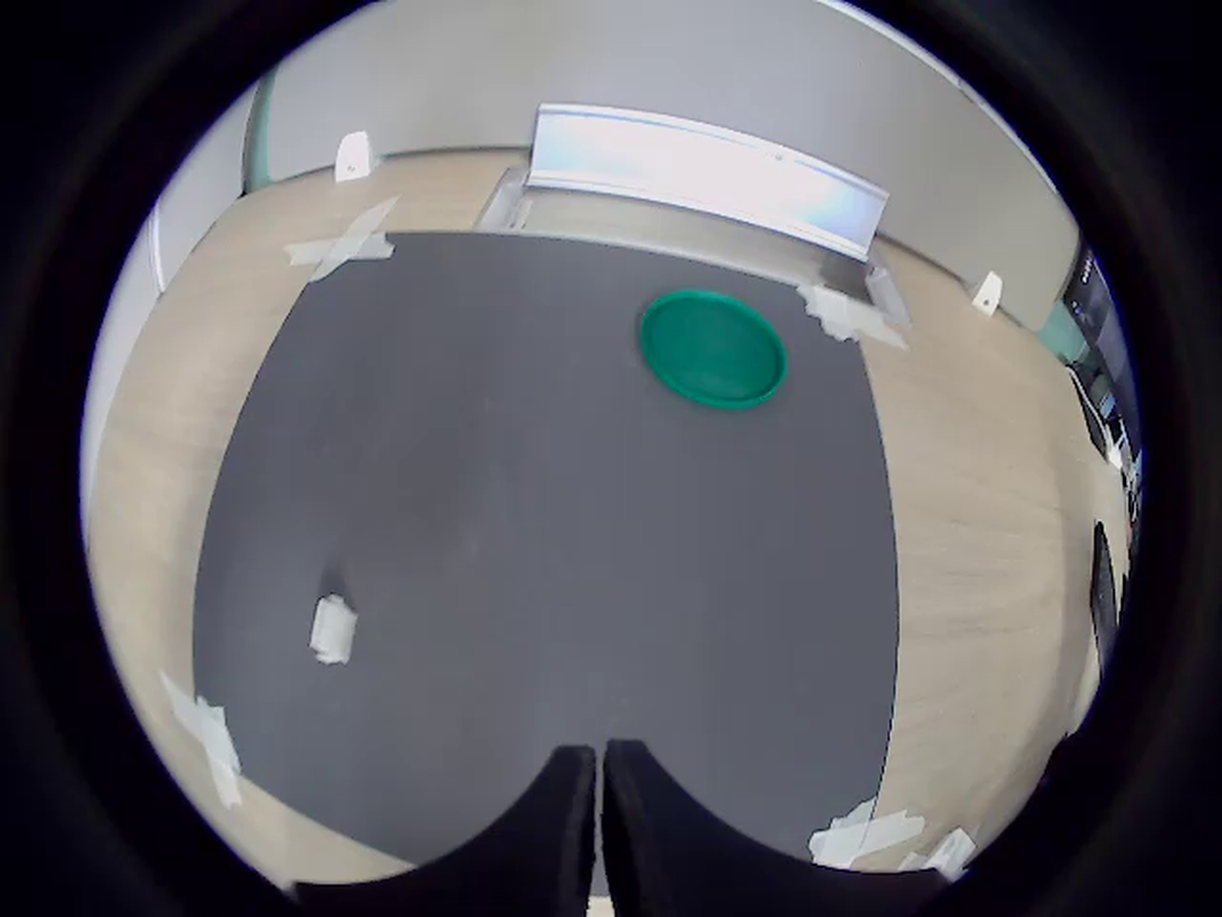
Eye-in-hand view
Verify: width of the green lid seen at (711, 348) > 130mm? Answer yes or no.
No.
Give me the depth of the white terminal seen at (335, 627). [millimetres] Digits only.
189
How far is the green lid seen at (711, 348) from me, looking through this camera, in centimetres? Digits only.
30.2
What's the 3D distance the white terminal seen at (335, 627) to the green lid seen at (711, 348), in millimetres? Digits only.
249
